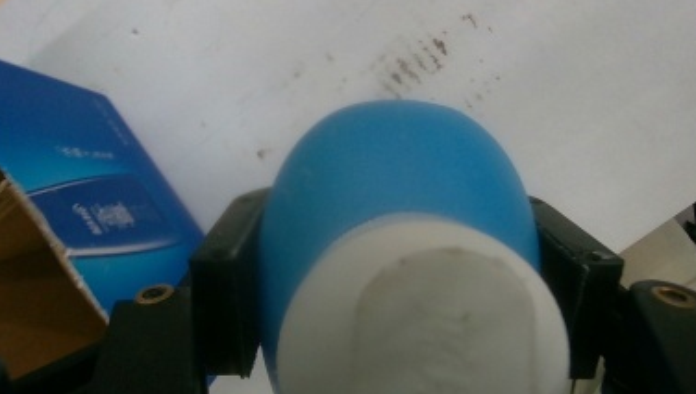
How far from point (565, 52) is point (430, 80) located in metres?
0.115

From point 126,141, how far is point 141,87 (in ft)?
0.176

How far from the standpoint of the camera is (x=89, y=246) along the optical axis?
0.223 metres

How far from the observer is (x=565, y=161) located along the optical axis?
34.7 centimetres

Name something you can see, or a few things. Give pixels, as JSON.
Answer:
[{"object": "bottle", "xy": [397, 195]}]

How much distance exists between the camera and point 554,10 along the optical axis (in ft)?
1.109

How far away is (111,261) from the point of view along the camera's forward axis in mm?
232

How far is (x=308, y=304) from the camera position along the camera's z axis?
0.061 meters

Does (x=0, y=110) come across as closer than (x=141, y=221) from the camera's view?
Yes

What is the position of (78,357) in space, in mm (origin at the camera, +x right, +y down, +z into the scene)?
(-48, 29, 71)

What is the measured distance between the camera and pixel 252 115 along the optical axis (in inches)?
13.97

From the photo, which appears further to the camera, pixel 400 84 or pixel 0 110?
pixel 400 84

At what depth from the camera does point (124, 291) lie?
0.227 metres

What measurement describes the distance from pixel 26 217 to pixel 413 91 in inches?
11.46

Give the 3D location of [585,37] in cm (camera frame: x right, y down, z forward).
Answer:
(20.0, -13.4, 33.9)

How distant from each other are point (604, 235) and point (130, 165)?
1.326 feet

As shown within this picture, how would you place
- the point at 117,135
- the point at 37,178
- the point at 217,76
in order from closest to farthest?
the point at 37,178 → the point at 117,135 → the point at 217,76

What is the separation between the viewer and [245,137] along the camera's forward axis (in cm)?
35.6
